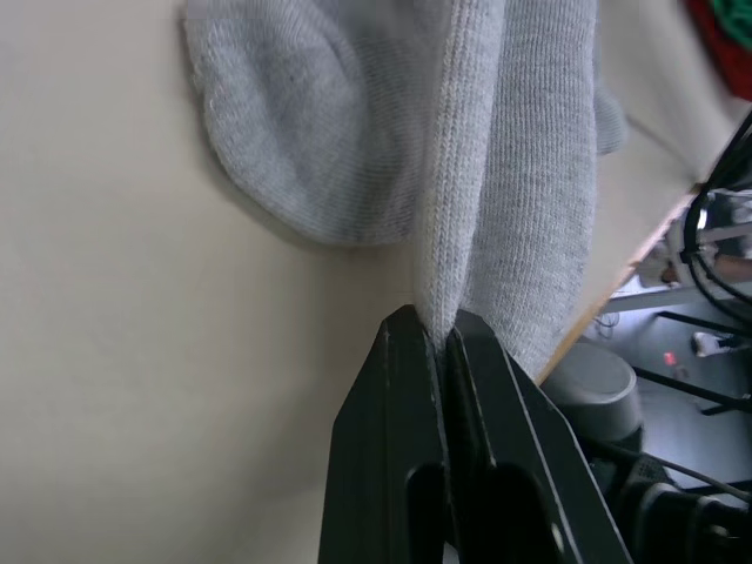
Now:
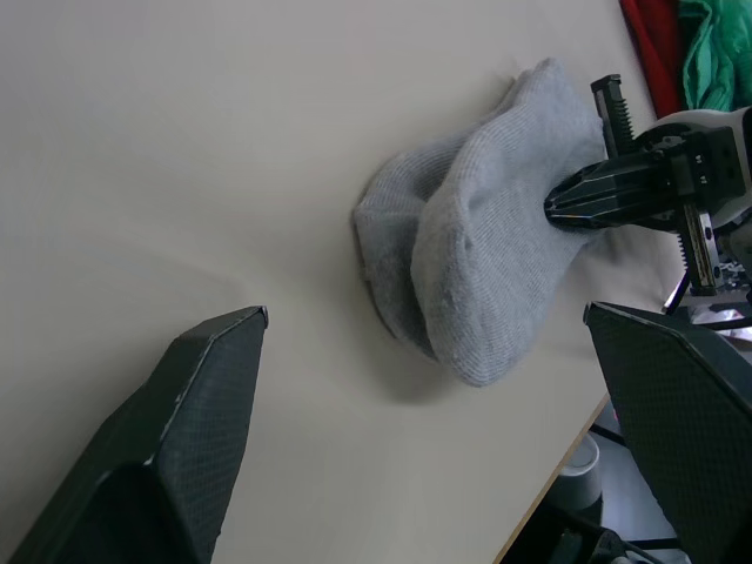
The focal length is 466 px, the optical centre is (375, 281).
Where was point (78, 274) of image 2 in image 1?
out of view
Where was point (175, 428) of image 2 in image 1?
on the gripper
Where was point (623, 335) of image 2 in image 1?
on the gripper
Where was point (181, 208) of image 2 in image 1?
out of view
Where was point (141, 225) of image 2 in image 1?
out of view
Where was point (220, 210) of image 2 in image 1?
out of view
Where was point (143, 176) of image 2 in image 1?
out of view
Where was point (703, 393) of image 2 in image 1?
on the gripper
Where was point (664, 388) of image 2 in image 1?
on the gripper
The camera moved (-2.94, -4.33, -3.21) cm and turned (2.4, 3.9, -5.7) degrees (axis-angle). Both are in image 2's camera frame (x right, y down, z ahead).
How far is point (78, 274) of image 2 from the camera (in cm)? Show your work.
In image 1: out of view, so can't triangulate
Depth ≈ 8.4 cm
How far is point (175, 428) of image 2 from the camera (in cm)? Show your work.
In image 1: it moves with the camera, so can't triangulate
Depth ≈ 6.1 cm
